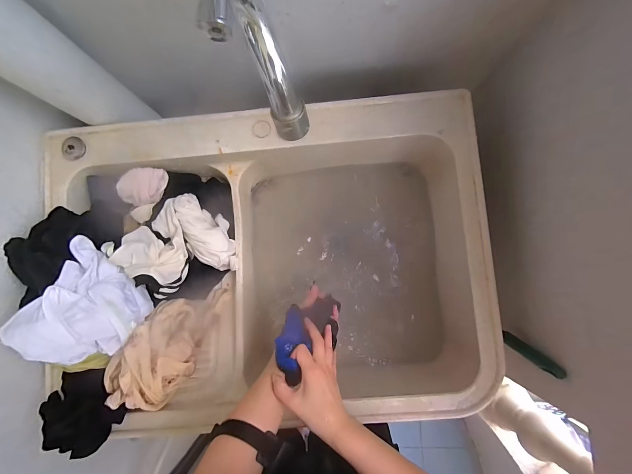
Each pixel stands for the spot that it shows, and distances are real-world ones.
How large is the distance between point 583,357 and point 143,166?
2.722 ft

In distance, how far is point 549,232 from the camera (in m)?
0.491

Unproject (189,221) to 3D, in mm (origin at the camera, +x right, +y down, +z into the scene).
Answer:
(-249, -30, 566)

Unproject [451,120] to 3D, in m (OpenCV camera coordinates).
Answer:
(0.254, -0.218, 0.539)

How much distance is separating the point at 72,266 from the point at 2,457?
0.340m

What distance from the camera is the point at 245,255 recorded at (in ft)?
2.051

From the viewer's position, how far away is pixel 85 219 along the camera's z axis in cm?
55.8

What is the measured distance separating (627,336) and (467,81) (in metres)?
0.542

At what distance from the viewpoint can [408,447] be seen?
121.7 cm

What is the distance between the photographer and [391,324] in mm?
671

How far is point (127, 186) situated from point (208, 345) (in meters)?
0.362

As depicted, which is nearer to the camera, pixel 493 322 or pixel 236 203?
pixel 493 322

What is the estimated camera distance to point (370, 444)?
37.7 centimetres

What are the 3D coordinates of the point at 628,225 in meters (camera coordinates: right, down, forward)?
(0.401, -0.014, 0.368)

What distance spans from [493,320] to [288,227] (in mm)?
495

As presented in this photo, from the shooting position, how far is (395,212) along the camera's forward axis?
2.433ft

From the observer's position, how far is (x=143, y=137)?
57.5 cm

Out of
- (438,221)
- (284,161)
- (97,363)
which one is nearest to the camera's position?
(97,363)

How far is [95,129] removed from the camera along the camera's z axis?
55.5 cm

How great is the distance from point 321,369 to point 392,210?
459 millimetres

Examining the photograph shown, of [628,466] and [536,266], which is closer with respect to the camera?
[628,466]

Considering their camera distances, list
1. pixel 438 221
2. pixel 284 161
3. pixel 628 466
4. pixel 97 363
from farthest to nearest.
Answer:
pixel 284 161
pixel 438 221
pixel 97 363
pixel 628 466

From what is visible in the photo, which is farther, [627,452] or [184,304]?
[184,304]
